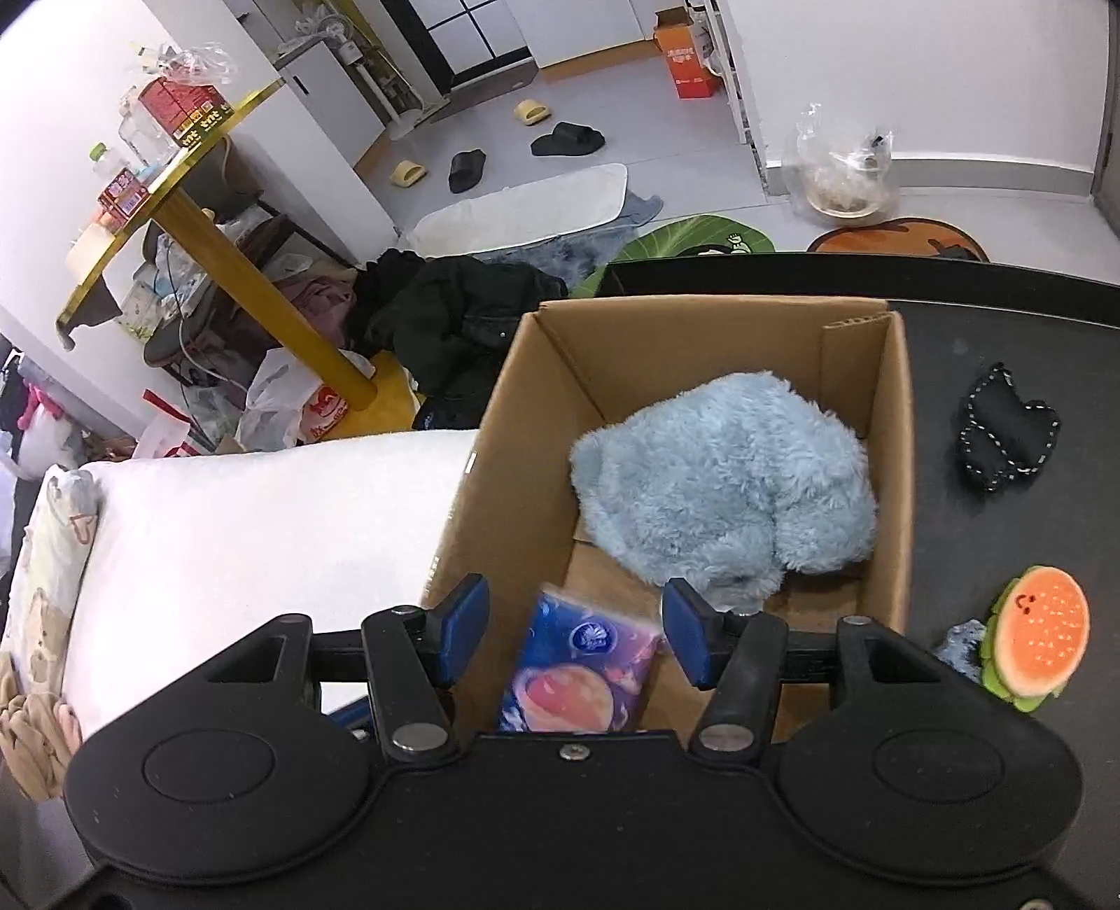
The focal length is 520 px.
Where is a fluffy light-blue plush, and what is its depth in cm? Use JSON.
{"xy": [729, 484], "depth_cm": 17.7}
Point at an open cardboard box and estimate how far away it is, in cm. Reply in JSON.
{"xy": [708, 319], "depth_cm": 19.4}
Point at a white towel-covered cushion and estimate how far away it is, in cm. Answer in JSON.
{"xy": [246, 533], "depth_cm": 39.8}
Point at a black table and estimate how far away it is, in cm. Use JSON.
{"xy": [995, 330], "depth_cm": 22.0}
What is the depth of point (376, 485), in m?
0.355
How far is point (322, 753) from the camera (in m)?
0.049
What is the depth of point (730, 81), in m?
1.022
